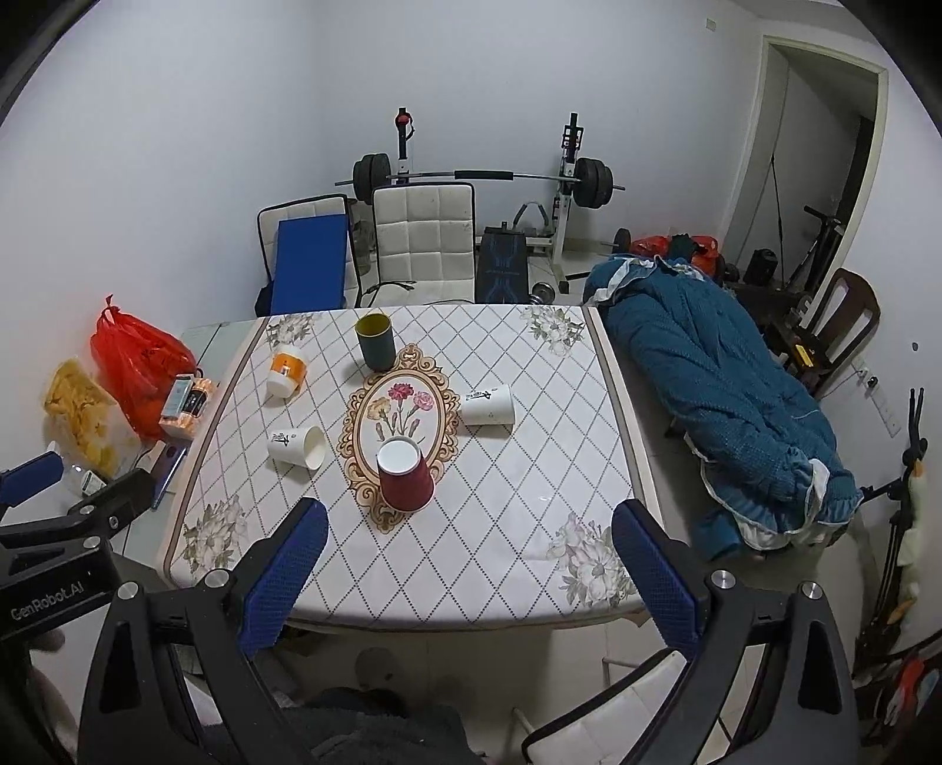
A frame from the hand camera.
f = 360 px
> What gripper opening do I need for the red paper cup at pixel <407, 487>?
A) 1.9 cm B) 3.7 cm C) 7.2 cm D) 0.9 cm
C
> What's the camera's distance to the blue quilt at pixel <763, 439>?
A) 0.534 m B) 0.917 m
B
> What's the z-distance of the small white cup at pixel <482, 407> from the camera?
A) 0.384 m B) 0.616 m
B
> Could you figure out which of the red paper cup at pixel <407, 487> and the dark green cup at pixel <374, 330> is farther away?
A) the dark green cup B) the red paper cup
A
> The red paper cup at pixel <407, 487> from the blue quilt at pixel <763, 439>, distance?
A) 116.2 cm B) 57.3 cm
A
